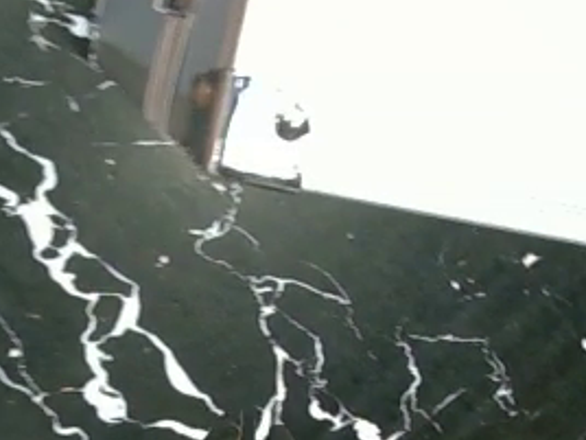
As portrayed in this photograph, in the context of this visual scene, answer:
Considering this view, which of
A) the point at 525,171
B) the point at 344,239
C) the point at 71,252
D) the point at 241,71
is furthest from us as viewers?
the point at 344,239

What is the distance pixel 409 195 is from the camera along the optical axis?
0.143 m

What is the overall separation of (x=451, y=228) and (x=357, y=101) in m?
0.210

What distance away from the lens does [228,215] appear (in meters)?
0.306

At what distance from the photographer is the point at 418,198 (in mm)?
144

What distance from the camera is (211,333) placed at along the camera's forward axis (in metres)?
0.316

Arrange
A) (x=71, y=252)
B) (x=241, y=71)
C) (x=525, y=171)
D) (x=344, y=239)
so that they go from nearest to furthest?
(x=241, y=71) → (x=525, y=171) → (x=71, y=252) → (x=344, y=239)

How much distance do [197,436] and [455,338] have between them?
11.3cm

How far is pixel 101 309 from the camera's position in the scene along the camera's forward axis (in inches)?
11.81

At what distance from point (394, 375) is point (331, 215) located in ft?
0.251

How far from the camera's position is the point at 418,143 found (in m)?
0.141

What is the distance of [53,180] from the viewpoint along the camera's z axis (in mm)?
282

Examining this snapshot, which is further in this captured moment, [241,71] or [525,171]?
[525,171]

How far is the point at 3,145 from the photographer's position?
0.900 ft

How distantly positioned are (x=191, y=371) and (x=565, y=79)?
20.6cm

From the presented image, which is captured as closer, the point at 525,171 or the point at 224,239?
the point at 525,171

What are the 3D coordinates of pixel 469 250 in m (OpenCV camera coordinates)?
(0.069, 0.013, 0.343)

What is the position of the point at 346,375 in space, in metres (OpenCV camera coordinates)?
(0.021, 0.063, 0.341)

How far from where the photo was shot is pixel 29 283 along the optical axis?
0.947 ft

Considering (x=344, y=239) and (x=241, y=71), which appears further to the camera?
(x=344, y=239)

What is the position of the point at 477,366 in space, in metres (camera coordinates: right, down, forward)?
(0.078, 0.062, 0.362)

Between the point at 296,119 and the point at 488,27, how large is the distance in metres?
0.034

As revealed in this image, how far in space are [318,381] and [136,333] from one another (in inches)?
3.02
